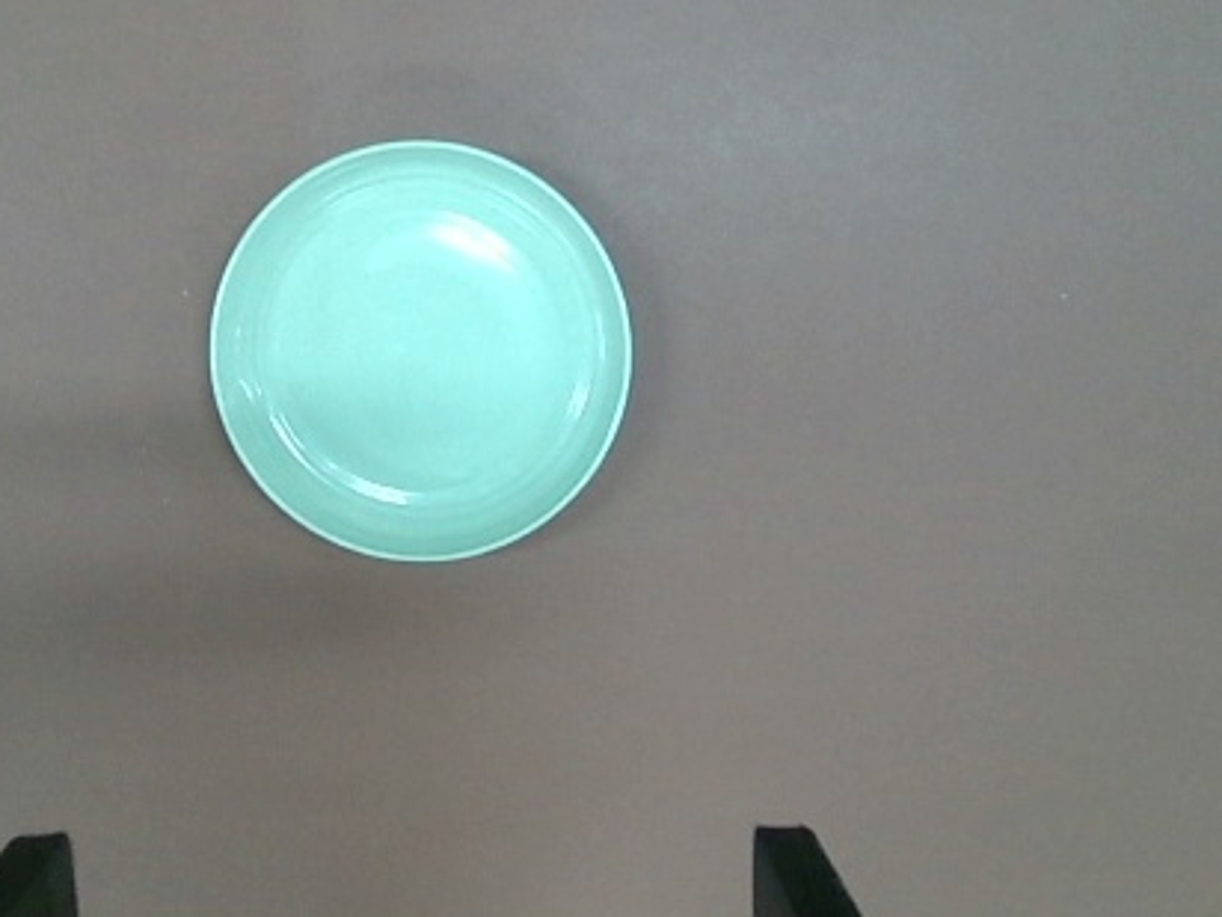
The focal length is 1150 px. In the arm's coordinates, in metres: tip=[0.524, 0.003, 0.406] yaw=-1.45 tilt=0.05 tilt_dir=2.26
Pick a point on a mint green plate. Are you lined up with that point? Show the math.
Mint green plate: at (419, 316)
Where the gripper would land: (498, 434)
Error right in the image ≈ -0.038 m
Error up in the image ≈ 0.058 m
Image right, in the arm's axes = (cos(yaw), sin(yaw)) = (cos(-1.45), sin(-1.45)) = (0.121, -0.993)
Image up, in the arm's axes = (-sin(yaw), cos(yaw)) = (0.993, 0.121)
Move = error right · image right + error up · image up = -0.038 · (0.121, -0.993) + 0.058 · (0.993, 0.121) = (0.053, 0.045) m
Goal = tip + move = (0.524, 0.003) + (0.053, 0.045) = (0.577, 0.048) m
Length of the move = √(0.053² + 0.045²) = 0.070 m
Lined up (within 0.02 m)? 0.070 ≥ 0.02, so no
